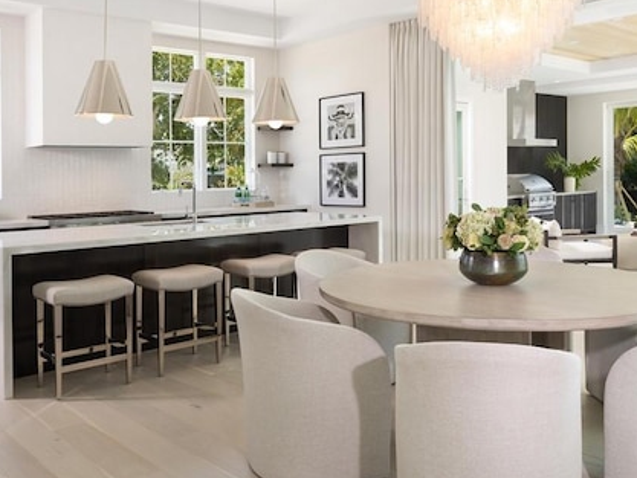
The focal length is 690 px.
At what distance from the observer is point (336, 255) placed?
12.8 ft

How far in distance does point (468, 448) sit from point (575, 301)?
833 mm

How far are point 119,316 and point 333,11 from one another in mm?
3839

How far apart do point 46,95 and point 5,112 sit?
1.67 ft

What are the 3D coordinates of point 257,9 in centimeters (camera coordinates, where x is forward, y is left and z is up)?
(697, 63, 236)

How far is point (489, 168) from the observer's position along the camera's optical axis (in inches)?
339

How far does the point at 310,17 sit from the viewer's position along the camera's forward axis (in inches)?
277

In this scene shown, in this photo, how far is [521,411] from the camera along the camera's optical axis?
2.07 m

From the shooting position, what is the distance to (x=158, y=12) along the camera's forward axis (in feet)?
21.0

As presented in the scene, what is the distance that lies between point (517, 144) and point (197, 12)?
524 cm

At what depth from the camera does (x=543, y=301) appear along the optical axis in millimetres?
2634

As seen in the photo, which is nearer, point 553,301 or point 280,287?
point 553,301

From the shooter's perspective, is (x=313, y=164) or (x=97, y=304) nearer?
(x=97, y=304)

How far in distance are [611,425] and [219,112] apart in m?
3.33

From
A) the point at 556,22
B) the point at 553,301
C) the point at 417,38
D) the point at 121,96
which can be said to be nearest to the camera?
the point at 553,301

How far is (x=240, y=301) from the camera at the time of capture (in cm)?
270

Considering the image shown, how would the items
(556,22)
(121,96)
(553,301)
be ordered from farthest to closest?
1. (121,96)
2. (556,22)
3. (553,301)

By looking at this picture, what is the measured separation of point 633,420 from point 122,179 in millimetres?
5457

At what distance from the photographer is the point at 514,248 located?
2.86 meters

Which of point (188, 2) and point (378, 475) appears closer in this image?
point (378, 475)

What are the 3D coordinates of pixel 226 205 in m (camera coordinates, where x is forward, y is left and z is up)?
(7.66, 1.03, 0.38)

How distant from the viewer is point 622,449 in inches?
95.1

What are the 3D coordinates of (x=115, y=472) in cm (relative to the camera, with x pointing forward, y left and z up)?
(276, 81, -93)
